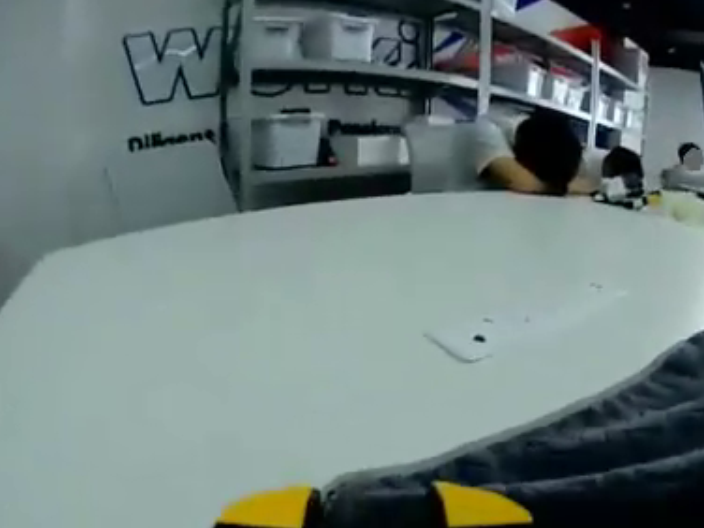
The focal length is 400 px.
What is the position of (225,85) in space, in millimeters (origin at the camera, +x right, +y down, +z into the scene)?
(-739, -1034, 2030)

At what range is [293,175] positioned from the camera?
6.409 feet

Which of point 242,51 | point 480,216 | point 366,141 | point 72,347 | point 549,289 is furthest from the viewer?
point 366,141

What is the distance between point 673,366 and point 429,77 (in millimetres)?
2134

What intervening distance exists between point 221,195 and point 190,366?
6.625ft

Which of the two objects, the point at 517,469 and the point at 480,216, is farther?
the point at 480,216

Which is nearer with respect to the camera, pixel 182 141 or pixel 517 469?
pixel 517 469

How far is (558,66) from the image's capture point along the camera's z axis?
10.597ft

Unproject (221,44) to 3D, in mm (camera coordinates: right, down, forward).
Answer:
(-772, -1277, 1943)

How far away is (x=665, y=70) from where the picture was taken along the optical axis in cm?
375.0

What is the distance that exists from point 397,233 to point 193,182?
5.750 feet

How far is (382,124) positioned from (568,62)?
2.265 m

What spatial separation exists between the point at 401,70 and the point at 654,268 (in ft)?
5.781

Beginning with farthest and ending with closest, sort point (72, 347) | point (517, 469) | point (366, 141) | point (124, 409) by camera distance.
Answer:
1. point (366, 141)
2. point (72, 347)
3. point (124, 409)
4. point (517, 469)

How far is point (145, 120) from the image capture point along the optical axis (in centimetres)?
187.9

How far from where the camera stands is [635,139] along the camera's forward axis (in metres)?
3.969

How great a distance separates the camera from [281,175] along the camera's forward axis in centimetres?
193.7

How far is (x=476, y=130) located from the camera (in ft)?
4.237

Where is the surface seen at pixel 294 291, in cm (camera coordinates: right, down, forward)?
(-6.5, 3.0, 44.3)

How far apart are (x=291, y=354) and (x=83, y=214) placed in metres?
2.119

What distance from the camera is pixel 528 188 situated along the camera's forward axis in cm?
111.3

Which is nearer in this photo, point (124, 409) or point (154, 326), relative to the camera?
point (124, 409)

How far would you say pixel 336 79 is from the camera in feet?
7.168
